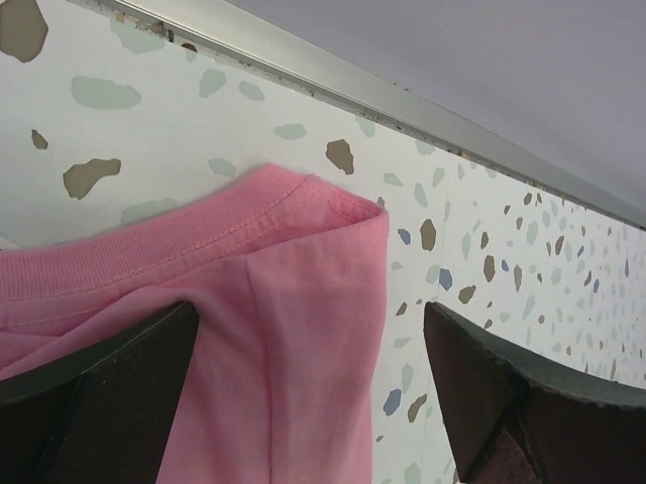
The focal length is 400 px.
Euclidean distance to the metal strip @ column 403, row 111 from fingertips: 14 cm
